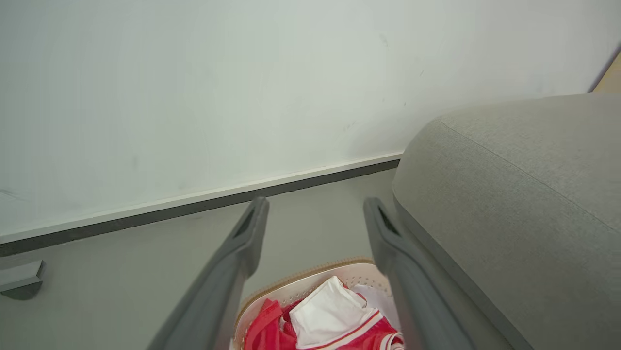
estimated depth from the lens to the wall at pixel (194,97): 51 centimeters.
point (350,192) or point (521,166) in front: Point (521,166).
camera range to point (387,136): 80 centimeters.
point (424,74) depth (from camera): 70 centimeters.
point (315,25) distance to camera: 51 centimeters.
